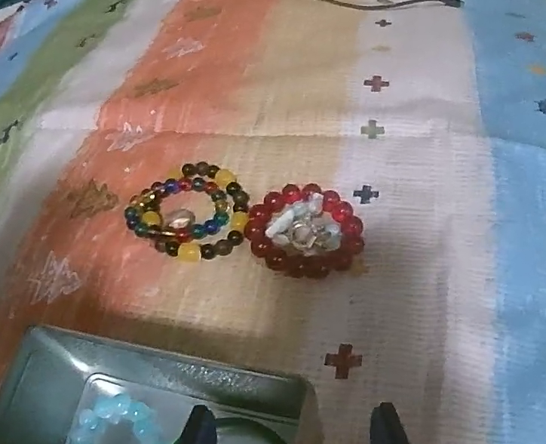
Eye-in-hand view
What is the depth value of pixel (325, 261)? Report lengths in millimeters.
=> Approx. 268 millimeters.
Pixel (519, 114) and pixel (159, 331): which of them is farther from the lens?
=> Pixel (519, 114).
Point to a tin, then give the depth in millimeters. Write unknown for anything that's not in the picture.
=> (29, 418), 190 millimeters
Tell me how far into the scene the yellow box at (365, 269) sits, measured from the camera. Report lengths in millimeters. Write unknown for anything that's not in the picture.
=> unknown
